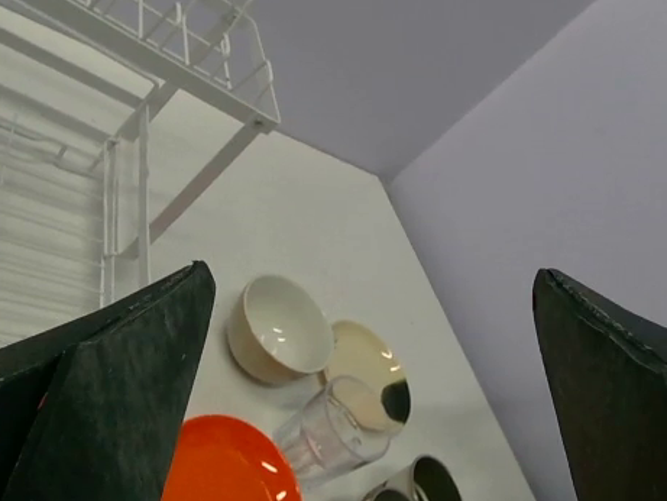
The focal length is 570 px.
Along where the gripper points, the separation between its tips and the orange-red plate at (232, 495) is 3 centimeters.
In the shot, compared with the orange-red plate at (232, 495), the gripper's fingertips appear higher.
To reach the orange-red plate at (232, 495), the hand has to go left.
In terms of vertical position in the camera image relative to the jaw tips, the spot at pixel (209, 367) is further down.
